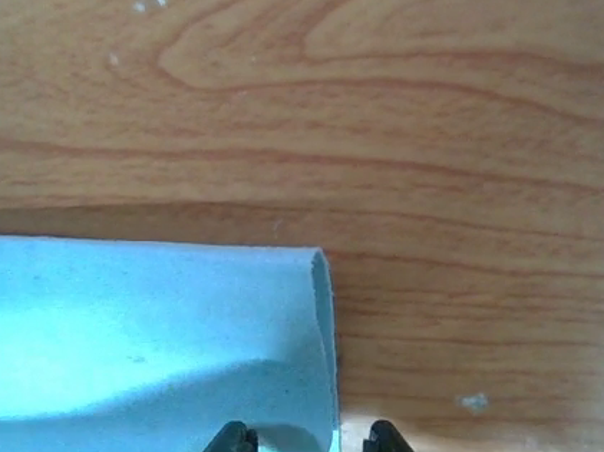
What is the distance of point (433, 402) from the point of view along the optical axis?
3.95 inches

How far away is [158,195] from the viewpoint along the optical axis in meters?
0.104

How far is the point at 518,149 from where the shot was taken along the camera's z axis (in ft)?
0.292

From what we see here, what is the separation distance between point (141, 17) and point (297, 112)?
0.032 metres

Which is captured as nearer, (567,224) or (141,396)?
(567,224)

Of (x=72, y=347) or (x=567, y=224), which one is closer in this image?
(x=567, y=224)

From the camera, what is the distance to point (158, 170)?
0.339ft

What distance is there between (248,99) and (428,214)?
0.036m

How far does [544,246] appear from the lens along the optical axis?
91 mm

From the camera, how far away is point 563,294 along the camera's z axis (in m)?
0.092

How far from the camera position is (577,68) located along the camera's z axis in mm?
85

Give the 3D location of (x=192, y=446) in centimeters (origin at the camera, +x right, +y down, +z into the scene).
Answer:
(-2.2, 4.4, 11.0)

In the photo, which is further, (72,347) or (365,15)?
(72,347)

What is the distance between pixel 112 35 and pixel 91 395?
71mm

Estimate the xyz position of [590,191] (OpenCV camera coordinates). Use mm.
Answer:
(45, -5, 88)

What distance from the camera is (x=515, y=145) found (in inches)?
3.51

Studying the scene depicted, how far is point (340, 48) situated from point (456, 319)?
0.163ft

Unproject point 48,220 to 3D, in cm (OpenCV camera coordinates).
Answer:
(-5.0, -0.1, 11.1)

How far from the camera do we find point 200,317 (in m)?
0.102

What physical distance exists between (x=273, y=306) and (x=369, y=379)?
23 millimetres

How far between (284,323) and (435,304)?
0.026m
